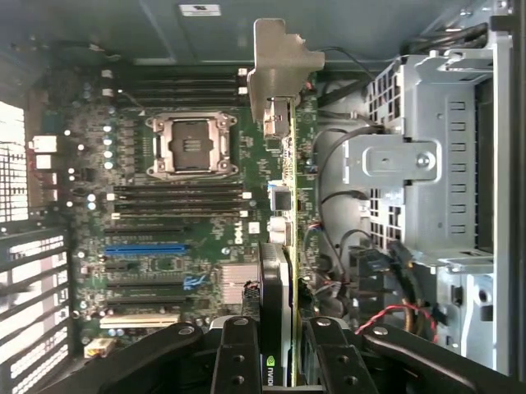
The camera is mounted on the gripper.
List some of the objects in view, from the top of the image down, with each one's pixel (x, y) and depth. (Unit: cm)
1. black cable: [328, 98]; 38.1 cm
2. black RAM slot: [124, 102]; 36.0 cm
3. black cable: [366, 130]; 30.0 cm
4. silver CPU socket: [186, 144]; 36.4 cm
5. black RAM slot: [210, 186]; 36.5 cm
6. black cable: [357, 194]; 38.1 cm
7. black RAM slot: [224, 196]; 36.6 cm
8. black RAM slot: [175, 204]; 36.5 cm
9. black RAM slot: [198, 213]; 36.7 cm
10. black RAM slot: [137, 231]; 36.6 cm
11. blue PCIe slot: [149, 249]; 36.7 cm
12. green computer motherboard: [149, 254]; 36.8 cm
13. black RAM slot: [155, 283]; 37.0 cm
14. black RAM slot: [158, 300]; 37.0 cm

